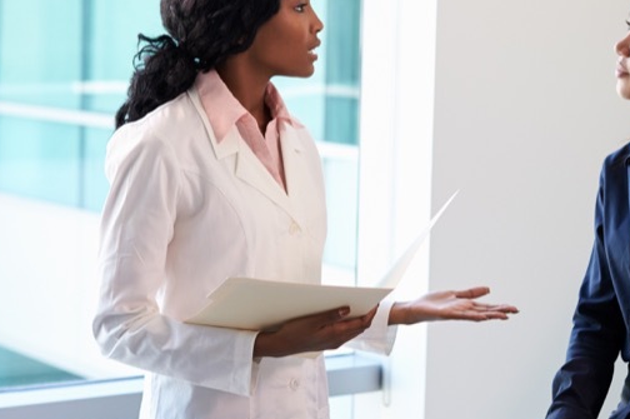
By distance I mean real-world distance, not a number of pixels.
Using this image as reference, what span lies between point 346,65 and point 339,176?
0.87 feet

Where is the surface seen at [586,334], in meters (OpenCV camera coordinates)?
(0.44, 0.20, 2.11)

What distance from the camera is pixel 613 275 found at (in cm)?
205

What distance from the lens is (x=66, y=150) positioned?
2.65 meters

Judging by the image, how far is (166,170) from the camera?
1.65 m

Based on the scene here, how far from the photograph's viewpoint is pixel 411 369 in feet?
9.81

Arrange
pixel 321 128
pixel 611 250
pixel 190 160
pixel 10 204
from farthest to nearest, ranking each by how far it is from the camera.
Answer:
pixel 321 128, pixel 10 204, pixel 611 250, pixel 190 160

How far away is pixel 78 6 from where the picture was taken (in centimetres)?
263

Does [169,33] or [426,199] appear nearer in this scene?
[169,33]

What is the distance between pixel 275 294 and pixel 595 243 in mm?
769

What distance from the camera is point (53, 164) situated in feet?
8.61

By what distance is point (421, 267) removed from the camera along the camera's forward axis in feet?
9.60

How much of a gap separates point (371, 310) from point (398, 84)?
135cm

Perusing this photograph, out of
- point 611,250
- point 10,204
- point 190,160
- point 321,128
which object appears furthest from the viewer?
point 321,128

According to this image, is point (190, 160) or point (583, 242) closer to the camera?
point (190, 160)

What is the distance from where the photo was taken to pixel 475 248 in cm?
299

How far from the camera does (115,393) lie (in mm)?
2683

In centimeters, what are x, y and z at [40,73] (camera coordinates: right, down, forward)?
(-54, -27, 259)

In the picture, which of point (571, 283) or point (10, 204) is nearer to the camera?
point (10, 204)

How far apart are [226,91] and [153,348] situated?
14.3 inches

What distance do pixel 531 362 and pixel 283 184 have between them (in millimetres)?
1495

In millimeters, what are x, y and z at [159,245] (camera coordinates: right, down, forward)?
(-194, 45, 1634)

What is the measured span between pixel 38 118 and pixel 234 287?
122 cm
